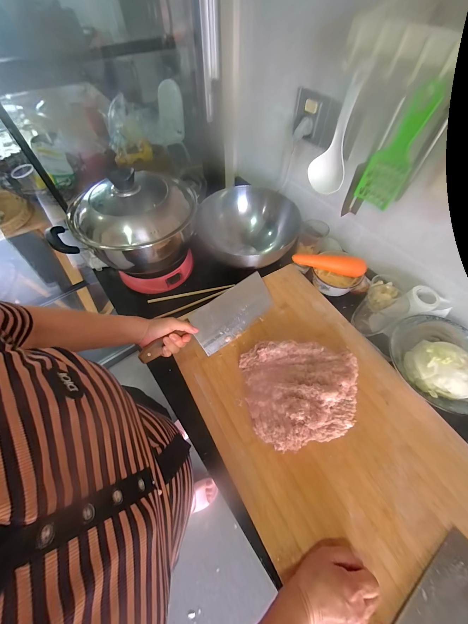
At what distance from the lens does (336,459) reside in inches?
16.32

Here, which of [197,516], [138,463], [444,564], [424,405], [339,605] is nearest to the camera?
[138,463]

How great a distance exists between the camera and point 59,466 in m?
0.172

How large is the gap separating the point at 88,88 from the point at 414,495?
2.228 meters

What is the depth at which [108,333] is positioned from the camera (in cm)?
41.8

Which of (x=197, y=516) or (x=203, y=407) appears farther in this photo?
(x=197, y=516)

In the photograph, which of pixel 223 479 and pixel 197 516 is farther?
pixel 197 516

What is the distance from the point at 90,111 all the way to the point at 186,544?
78.64 inches

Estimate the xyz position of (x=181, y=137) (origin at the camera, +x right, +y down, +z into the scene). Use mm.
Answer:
(-339, -1133, 1514)

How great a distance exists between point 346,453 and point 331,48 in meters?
0.709

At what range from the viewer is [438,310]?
0.480 m

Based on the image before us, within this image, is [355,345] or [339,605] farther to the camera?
[355,345]

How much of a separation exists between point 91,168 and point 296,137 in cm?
72.5

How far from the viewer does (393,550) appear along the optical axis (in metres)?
0.347

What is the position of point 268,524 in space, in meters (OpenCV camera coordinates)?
(0.054, 0.339, 0.372)

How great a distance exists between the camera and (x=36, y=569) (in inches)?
5.20

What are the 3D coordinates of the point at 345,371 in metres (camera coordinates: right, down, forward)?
(0.222, 0.118, 0.464)

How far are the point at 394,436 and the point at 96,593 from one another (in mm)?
478

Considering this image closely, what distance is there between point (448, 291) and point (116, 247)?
0.683 m

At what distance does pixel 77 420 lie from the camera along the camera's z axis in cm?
20.0

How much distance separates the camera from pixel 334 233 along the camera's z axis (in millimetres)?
638

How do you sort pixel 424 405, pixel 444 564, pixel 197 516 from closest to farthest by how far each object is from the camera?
1. pixel 444 564
2. pixel 424 405
3. pixel 197 516

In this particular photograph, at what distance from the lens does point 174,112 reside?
1391 mm
